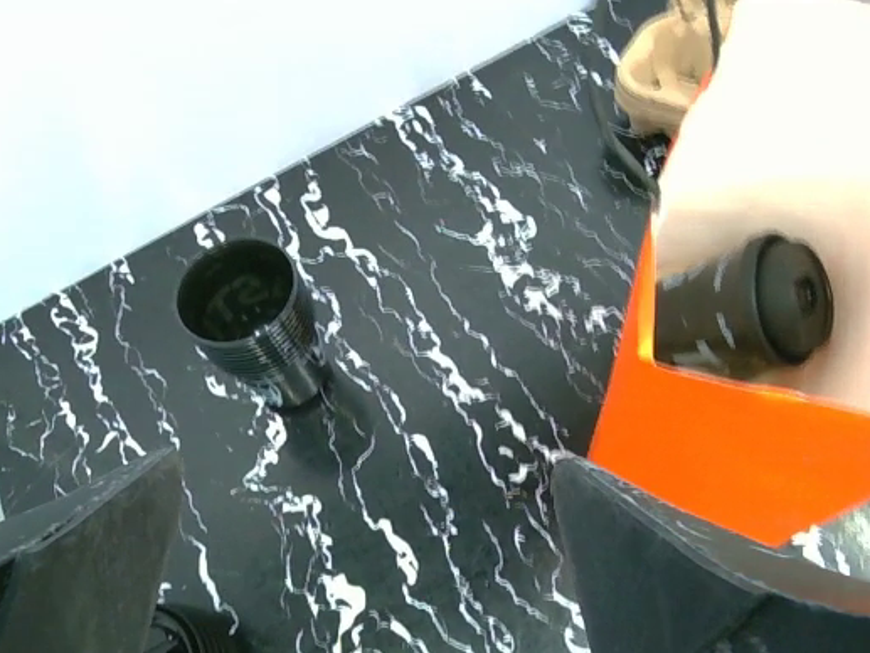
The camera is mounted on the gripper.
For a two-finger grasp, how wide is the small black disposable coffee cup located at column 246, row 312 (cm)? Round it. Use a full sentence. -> The physical width of the small black disposable coffee cup located at column 246, row 312 comes out to 8 cm.
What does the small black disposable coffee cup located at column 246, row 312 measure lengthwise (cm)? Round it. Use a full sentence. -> Judging from the image, the small black disposable coffee cup located at column 246, row 312 is about 15 cm long.
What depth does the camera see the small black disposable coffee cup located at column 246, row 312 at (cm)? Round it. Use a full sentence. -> The scene depth at the small black disposable coffee cup located at column 246, row 312 is 52 cm.
